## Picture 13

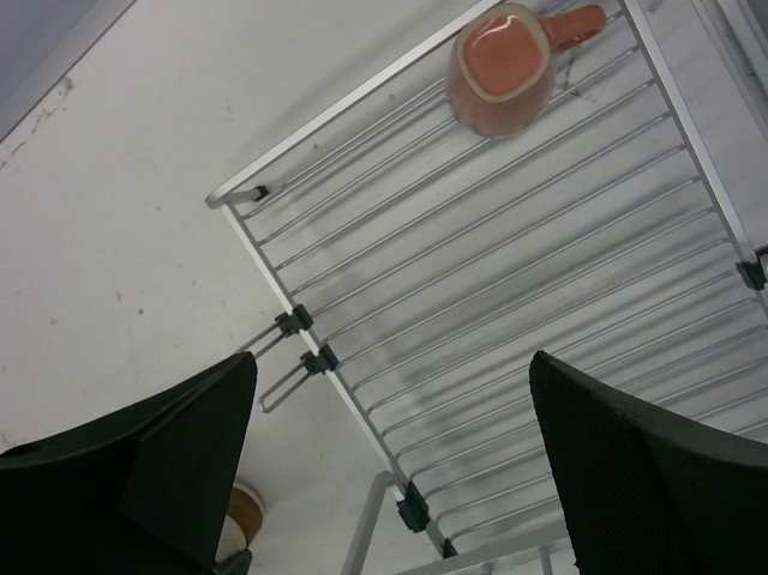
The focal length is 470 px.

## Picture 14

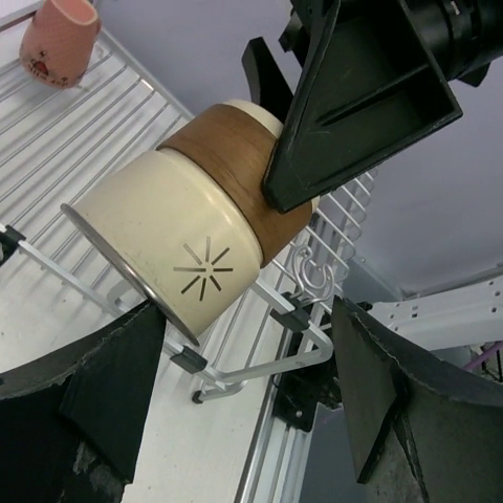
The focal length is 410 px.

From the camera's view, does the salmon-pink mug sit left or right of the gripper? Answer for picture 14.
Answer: left
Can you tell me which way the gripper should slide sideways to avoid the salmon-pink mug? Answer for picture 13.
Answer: left
